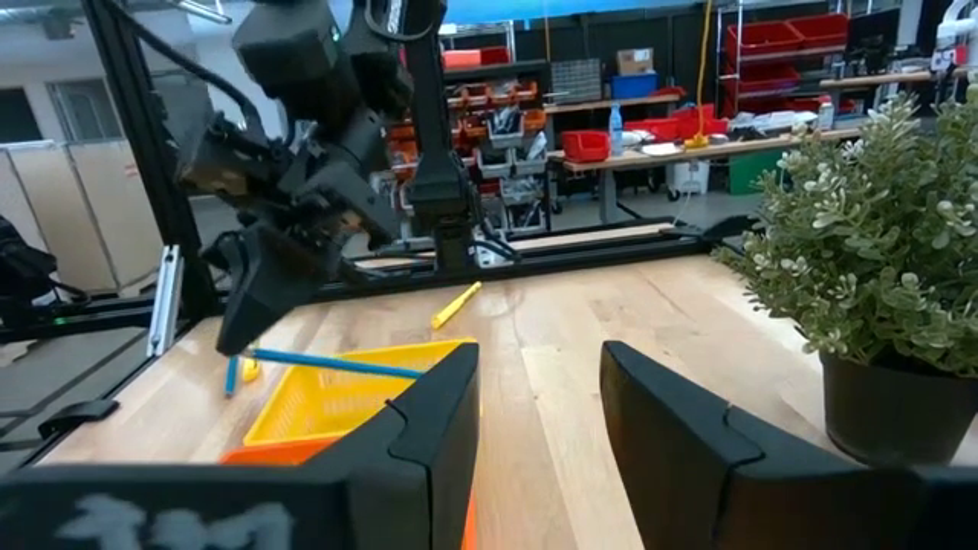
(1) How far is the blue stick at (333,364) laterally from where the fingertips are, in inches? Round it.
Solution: 5 in left
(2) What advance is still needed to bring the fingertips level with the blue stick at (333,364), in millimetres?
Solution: about 252 mm
